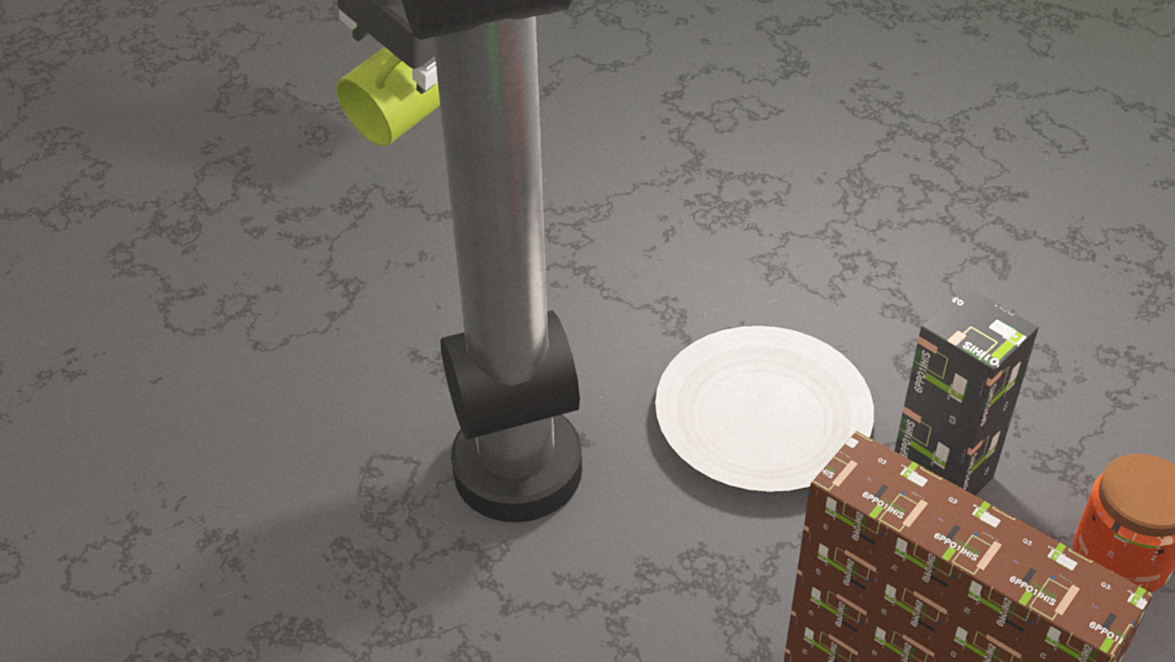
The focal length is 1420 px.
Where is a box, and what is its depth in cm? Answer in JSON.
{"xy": [964, 389], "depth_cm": 113.2}
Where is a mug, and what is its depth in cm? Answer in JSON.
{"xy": [387, 94], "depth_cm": 142.1}
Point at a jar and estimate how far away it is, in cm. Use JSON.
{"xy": [1131, 520], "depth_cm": 111.5}
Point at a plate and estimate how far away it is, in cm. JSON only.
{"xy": [761, 407], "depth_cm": 132.2}
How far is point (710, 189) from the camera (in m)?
1.543
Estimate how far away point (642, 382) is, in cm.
135.2
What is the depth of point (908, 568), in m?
0.911
